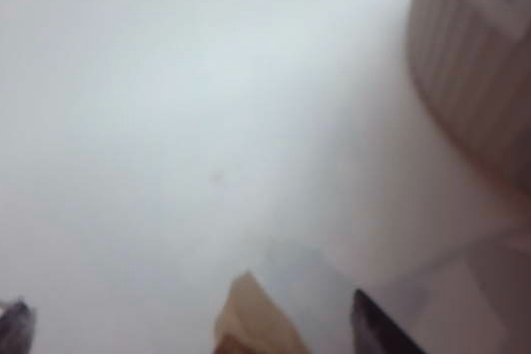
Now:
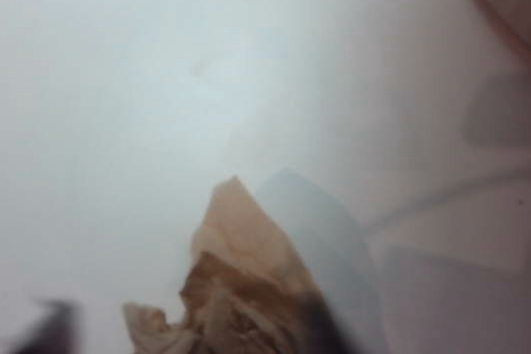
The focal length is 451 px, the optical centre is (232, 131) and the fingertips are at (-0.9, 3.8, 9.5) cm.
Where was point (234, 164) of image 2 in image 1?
[247, 258]
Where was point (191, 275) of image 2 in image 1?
out of view
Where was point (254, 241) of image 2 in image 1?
[265, 325]
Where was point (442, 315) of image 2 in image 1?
out of view
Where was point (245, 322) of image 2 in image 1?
out of view
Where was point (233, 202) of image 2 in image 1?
[247, 292]
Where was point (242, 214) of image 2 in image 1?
[255, 302]
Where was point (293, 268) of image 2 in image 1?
[296, 348]
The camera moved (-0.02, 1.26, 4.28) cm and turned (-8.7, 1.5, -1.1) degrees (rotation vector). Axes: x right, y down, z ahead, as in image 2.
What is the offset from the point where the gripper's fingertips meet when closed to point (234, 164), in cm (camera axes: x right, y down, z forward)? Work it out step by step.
Same point in image 1: (247, 258)
Lens distortion: small
Without the rotation = (247, 258) rotated by (8.7, -1.5, 1.1) degrees = (233, 187)
Shift in y = 187 - 164 = 23 px
Pixels from centre = 187 - 131 = 56 px
Depth = (focal length * move down - pixels from centre * move ahead) / shift = (451 * 1.26 - 56 * 4.28) / 23 = (568.26 - 239.68) / 23 = 328.58 / 23 = 14.3 cm
Right of the camera = (x - centre x) * depth / focal length = (234 - 232) * 14.3 / 451 = 0.1 cm
Down from the camera = (y - centre y) * depth / focal length = (164 - 131) * 14.3 / 451 = 1.0 cm
From the fingertips = (right, down, depth) - fingertips = (0.1, 1.0, 14.3) - (-0.9, 3.8, 9.5) = (1.0, -2.8, 4.8) cm
Would the fingertips close on that exact spot? no
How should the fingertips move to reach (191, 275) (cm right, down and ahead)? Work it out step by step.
Same point in image 1: out of view, so can't triangulate
Depth by eye ~ 12.1 cm
Right of the camera = (x - centre x) * depth / focal length = (191 - 232) * 12.1 / 451 = -1.1 cm
Down from the camera = (y - centre y) * depth / focal length = (275 - 131) * 12.1 / 451 = 3.9 cm
From the fingertips = (right, down, depth) - fingertips = (-1.1, 3.9, 12.1) - (-0.9, 3.8, 9.5) = (-0.2, 0.1, 2.6) cm
Would the fingertips close on that exact spot? no
